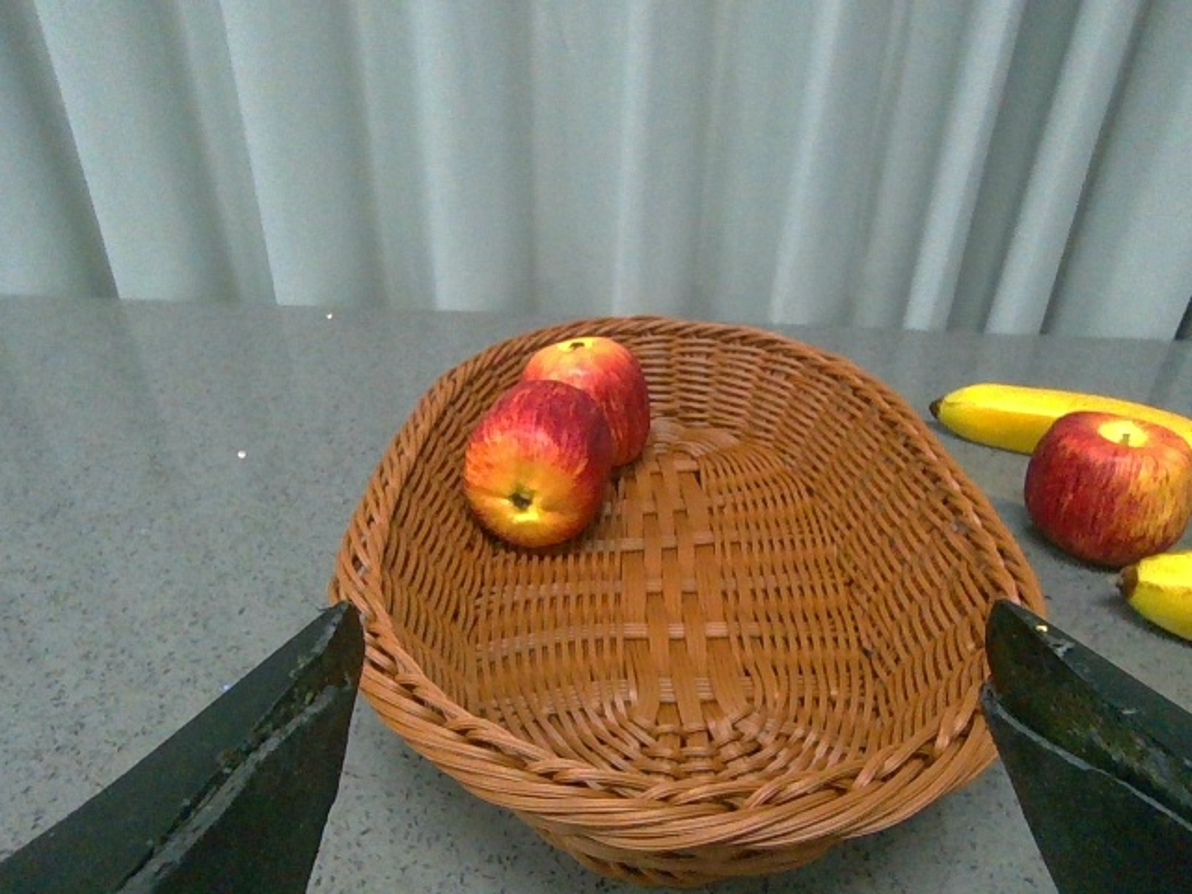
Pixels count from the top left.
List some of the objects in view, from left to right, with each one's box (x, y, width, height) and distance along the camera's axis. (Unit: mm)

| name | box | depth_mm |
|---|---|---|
| brown wicker basket | [330, 317, 715, 570] | 280 |
| red apple | [464, 380, 149, 168] | 301 |
| red apple | [522, 337, 128, 129] | 360 |
| yellow banana | [929, 382, 263, 72] | 438 |
| red apple | [1024, 412, 168, 156] | 329 |
| yellow banana | [1118, 551, 74, 90] | 306 |

